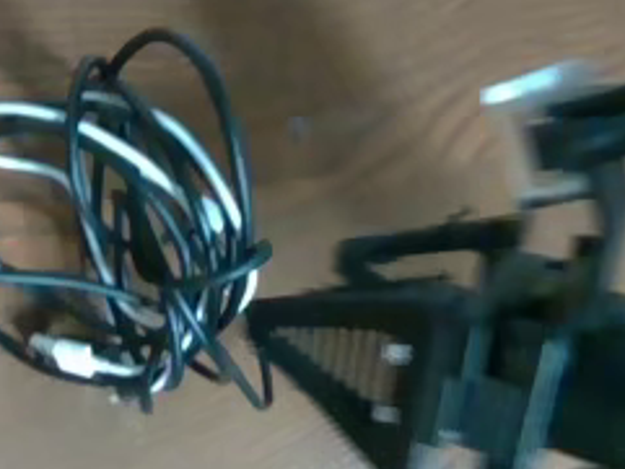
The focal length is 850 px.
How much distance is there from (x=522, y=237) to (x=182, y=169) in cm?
13.3

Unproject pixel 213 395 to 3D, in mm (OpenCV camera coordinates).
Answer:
(-49, 79, 411)

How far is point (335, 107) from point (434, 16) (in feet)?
0.450

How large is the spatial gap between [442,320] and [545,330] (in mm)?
28

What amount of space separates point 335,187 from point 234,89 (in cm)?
9.1

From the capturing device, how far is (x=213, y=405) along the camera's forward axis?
410 millimetres

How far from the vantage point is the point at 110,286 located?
0.317 meters

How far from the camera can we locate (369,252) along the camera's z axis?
1.178 ft

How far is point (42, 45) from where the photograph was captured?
35.8cm

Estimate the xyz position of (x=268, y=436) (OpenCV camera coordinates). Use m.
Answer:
(-0.024, 0.104, 0.436)

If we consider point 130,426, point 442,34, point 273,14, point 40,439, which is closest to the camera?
point 40,439

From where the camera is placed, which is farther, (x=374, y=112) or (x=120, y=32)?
(x=374, y=112)

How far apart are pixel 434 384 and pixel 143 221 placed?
0.393 feet

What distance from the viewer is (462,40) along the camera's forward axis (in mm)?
626

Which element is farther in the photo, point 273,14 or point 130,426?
point 273,14

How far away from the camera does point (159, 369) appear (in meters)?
0.334

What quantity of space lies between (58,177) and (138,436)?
122 mm

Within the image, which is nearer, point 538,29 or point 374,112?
point 374,112

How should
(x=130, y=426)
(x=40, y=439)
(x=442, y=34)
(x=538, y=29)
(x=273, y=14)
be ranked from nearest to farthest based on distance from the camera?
(x=40, y=439)
(x=130, y=426)
(x=273, y=14)
(x=442, y=34)
(x=538, y=29)

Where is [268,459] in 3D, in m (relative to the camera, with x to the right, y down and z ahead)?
(-0.024, 0.116, 0.434)

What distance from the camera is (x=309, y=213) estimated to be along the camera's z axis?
0.481 m

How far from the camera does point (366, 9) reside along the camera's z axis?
0.544 metres

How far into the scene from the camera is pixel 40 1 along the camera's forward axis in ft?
1.181
